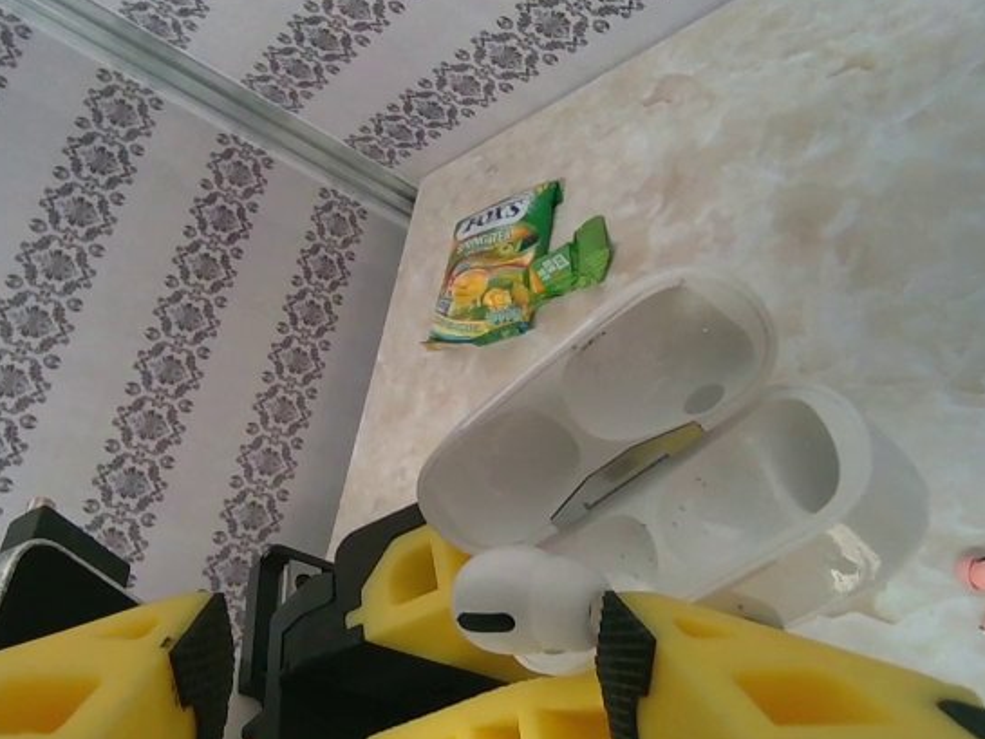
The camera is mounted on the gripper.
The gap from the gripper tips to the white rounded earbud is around 0.015 metres.
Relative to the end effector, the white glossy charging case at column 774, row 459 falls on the right.
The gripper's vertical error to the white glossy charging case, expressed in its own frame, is 0.022 metres up.
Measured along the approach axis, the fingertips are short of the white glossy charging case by 0.006 metres.
